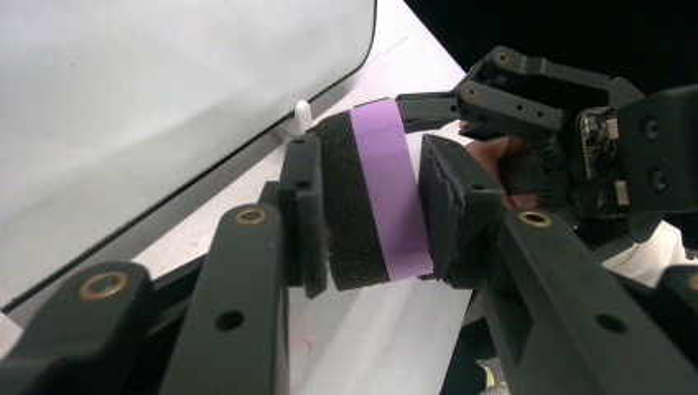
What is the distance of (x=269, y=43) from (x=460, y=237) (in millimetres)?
143

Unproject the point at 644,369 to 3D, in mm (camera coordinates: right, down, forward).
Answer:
(39, 23, 47)

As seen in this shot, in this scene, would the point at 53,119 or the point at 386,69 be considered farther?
the point at 386,69

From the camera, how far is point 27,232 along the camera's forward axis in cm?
11.2

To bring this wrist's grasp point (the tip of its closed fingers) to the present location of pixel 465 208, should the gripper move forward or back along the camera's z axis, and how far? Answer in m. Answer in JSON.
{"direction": "back", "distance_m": 0.023}

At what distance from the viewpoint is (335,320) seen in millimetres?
211

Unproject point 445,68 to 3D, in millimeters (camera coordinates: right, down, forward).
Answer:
(116, -157, 432)

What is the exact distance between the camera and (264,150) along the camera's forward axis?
9.08 inches

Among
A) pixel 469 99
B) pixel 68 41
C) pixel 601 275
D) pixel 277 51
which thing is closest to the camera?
pixel 601 275

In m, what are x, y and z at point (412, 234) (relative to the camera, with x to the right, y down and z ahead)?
(0.020, 0.012, 0.115)

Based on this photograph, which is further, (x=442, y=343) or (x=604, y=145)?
(x=442, y=343)

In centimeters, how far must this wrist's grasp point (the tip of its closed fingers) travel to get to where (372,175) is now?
0.3

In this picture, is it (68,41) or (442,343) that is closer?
(68,41)

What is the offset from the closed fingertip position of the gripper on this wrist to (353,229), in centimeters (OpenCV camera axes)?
(-0.3, 1.5, 0.8)

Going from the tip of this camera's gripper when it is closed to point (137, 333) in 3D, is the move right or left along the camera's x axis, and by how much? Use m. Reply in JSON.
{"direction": "left", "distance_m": 0.037}

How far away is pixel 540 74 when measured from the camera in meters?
0.153

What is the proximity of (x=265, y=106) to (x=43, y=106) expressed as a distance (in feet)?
0.337

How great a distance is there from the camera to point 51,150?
110 mm

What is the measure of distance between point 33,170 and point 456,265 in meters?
0.127

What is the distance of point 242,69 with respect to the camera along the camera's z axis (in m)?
0.170

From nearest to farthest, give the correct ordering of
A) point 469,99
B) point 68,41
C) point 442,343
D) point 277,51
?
point 68,41, point 469,99, point 277,51, point 442,343

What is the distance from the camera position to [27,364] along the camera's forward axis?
0.041 meters

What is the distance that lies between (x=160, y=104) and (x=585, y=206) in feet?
0.590

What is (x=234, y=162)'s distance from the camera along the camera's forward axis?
0.704ft

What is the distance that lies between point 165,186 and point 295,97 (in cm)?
9.7

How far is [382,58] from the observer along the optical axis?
359 millimetres

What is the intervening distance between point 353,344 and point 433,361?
0.219ft
